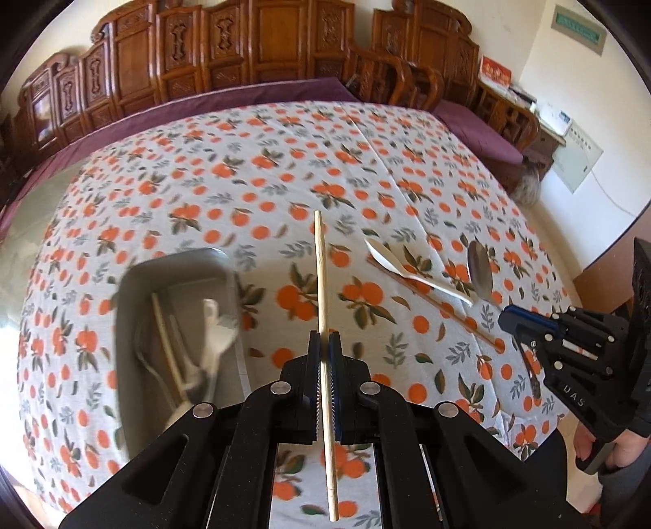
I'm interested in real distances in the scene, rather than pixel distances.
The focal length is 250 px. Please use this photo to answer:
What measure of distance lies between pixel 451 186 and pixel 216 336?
17.16 inches

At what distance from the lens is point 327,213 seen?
320 mm

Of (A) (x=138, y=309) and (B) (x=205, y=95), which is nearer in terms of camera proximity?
(A) (x=138, y=309)

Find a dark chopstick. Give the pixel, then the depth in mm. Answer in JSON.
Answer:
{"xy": [444, 309], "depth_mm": 268}

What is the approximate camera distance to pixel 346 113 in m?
0.497

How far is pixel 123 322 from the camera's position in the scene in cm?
17.5

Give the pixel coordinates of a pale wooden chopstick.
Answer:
[320, 277]

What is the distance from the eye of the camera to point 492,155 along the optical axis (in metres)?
0.784

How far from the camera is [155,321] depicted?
0.220 meters

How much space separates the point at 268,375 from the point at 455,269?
25.9cm

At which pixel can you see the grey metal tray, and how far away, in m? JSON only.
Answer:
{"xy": [134, 285], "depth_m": 0.201}

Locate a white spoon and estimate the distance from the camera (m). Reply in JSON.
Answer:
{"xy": [386, 257], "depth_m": 0.274}

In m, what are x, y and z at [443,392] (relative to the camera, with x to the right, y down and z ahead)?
(0.123, 0.120, 0.219)

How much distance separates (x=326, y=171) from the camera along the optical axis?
0.366m

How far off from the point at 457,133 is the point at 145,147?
1.000 m

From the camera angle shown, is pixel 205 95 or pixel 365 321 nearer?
pixel 365 321

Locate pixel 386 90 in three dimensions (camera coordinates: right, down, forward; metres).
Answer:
(0.209, -0.639, 0.663)

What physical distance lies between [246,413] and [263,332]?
6.92 inches

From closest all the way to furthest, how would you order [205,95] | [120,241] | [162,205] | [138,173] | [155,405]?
[155,405] → [120,241] → [162,205] → [138,173] → [205,95]

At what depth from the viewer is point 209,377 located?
0.197 metres

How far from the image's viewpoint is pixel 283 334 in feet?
0.775
